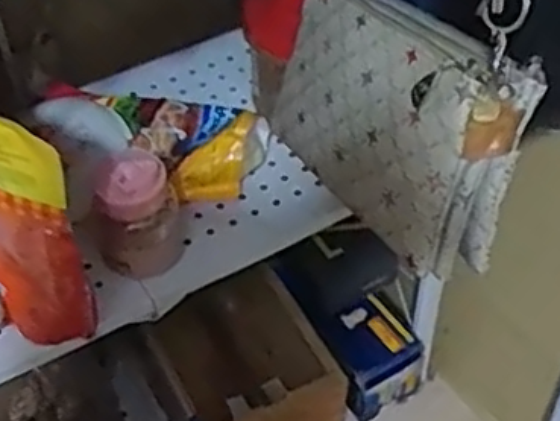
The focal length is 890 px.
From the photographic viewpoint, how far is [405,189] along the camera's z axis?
55.9 cm

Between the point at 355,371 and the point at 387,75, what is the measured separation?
1.847ft

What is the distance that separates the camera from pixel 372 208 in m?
0.585

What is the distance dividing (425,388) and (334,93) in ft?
2.471

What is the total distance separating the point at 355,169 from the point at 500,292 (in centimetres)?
70.8

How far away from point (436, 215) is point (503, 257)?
2.304ft

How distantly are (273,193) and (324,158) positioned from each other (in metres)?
0.272

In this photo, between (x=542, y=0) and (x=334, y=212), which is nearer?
(x=542, y=0)

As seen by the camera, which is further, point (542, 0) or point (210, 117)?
point (210, 117)

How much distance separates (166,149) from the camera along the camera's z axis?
89.9cm

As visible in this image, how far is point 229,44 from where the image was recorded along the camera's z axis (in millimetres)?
1042

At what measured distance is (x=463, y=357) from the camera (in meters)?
1.299

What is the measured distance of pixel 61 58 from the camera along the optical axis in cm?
105.2

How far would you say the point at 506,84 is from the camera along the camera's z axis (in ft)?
1.707

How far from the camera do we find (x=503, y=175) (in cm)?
55.2

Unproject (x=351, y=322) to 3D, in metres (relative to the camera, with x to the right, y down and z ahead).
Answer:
(0.089, 0.141, 1.109)

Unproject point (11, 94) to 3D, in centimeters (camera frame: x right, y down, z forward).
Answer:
(-27.9, -11.9, 92.3)

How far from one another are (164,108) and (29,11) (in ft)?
0.538

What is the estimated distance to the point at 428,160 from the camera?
54.2 cm

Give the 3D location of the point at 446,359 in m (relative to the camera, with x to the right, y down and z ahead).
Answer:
(0.244, 0.218, 1.300)
